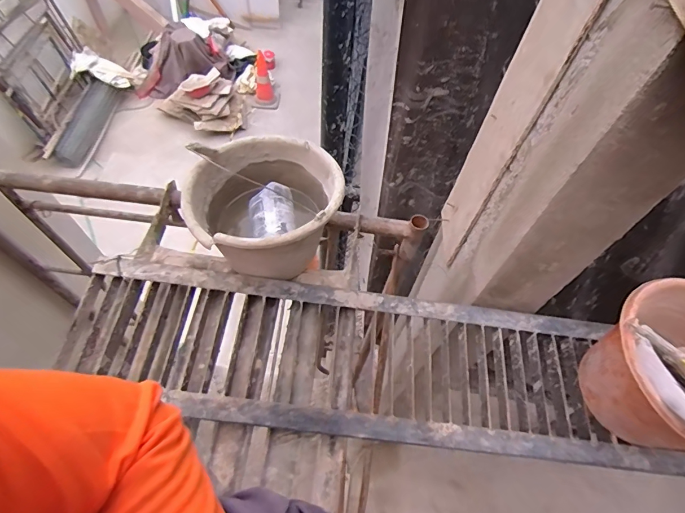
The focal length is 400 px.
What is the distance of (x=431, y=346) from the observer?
0.783 meters

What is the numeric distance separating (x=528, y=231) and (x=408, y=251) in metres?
0.388

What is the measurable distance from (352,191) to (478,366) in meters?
1.024

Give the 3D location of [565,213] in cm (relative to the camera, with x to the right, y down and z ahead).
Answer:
(34.1, -6.6, 61.3)

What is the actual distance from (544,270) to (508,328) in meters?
0.136

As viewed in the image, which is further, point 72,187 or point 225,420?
point 72,187

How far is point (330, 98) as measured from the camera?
123.8cm

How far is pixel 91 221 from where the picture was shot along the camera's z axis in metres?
1.525

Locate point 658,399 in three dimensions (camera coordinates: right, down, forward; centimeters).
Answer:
(44.0, 20.0, 55.9)

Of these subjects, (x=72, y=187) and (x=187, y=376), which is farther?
(x=72, y=187)

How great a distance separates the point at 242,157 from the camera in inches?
32.08

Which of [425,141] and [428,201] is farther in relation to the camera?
[428,201]

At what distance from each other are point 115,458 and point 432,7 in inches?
43.20

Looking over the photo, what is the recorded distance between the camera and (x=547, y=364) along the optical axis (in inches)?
31.19

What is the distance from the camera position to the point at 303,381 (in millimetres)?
743

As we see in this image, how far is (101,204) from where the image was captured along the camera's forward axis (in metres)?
1.003

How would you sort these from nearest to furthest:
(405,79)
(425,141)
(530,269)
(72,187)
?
(530,269)
(72,187)
(405,79)
(425,141)

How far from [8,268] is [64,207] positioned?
0.467 meters

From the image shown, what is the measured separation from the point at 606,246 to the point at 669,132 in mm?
233

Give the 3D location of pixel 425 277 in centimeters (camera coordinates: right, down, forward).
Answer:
(28.6, 7.3, 138.1)

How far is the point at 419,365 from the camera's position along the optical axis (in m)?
0.764

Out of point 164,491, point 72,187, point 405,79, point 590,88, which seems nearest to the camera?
point 164,491

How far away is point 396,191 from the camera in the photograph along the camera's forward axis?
149.4 cm
